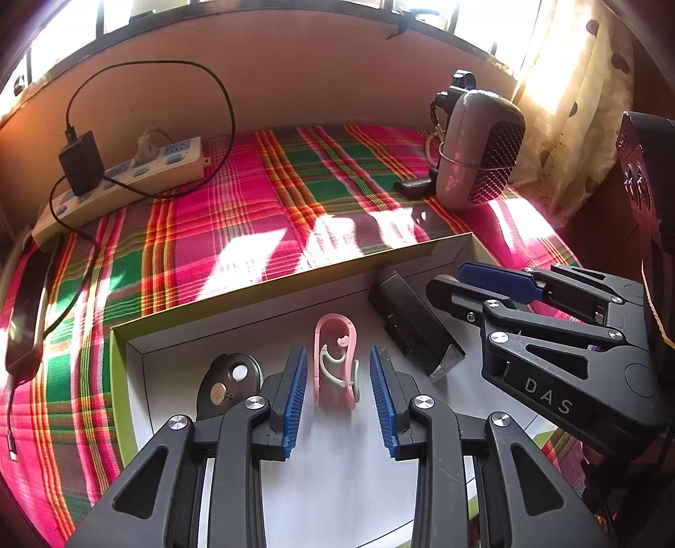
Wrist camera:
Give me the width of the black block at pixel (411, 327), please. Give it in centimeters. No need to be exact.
3
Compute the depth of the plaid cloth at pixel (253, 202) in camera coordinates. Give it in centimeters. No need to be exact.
22
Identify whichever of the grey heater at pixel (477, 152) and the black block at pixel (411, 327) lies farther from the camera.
grey heater
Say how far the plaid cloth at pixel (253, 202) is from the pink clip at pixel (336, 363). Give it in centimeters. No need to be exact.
16
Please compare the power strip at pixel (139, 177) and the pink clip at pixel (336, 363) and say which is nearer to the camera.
pink clip
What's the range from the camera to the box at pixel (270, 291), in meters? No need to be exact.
0.13
